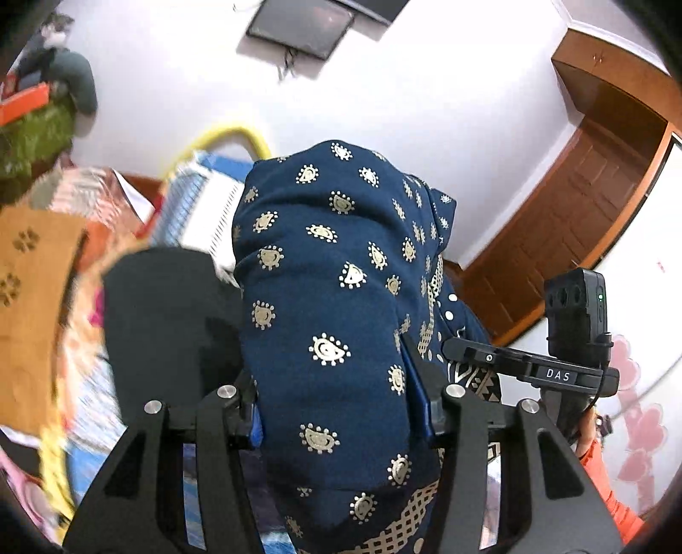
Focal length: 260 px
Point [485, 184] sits 167.6 cm from the camera.
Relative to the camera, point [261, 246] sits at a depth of 9.9 cm.
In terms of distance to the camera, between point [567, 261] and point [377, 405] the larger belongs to point [567, 261].
